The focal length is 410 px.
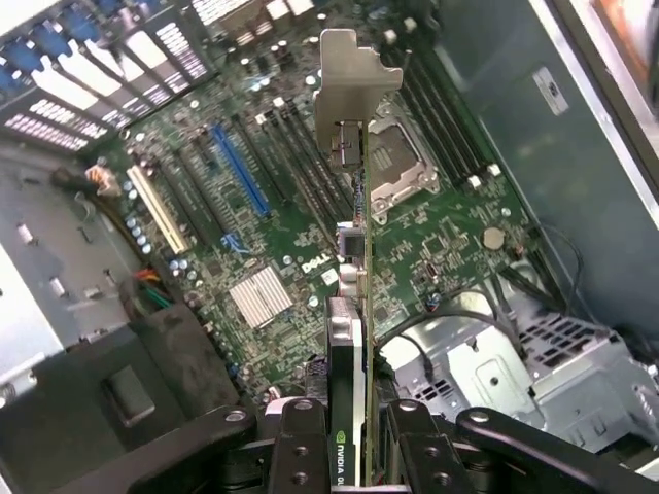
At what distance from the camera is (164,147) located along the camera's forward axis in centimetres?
36.9

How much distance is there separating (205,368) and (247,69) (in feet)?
0.862

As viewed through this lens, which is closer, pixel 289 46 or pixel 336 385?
pixel 336 385

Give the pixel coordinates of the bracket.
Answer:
(356, 78)

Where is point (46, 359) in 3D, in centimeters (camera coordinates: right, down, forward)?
(-15.9, 6.1, 22.6)

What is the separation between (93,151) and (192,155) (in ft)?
0.301

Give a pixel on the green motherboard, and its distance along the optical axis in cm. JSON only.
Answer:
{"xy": [298, 220], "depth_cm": 37.1}

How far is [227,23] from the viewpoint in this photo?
338mm

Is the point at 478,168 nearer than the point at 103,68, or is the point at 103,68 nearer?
the point at 103,68

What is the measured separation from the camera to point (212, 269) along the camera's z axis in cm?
37.1

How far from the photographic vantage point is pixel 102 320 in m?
0.273

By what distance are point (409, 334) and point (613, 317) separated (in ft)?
0.557

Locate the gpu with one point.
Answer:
[356, 309]

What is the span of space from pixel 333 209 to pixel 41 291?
0.227m

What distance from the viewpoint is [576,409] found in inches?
11.62

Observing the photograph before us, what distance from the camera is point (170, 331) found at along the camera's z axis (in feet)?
0.968

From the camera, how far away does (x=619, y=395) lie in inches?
11.33

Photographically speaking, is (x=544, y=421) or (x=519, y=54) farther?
(x=544, y=421)

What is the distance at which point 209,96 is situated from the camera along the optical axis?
369mm

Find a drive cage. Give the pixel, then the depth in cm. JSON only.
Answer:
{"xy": [536, 360], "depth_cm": 32.3}

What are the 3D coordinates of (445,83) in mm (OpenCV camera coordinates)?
(106, -153, 366)
